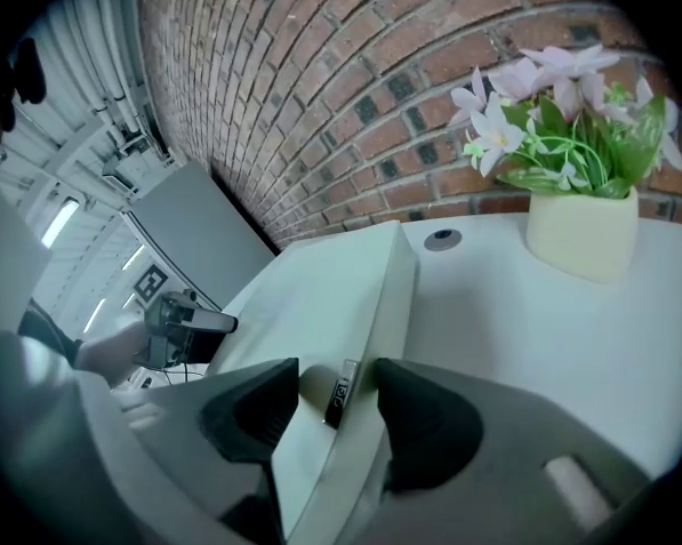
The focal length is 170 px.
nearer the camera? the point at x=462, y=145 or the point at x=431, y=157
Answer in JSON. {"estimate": "point at x=462, y=145"}
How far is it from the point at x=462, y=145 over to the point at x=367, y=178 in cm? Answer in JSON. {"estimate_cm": 20.6}
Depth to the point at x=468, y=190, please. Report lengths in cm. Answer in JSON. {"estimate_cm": 24.1}
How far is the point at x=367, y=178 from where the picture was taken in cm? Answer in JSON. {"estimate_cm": 36.1}
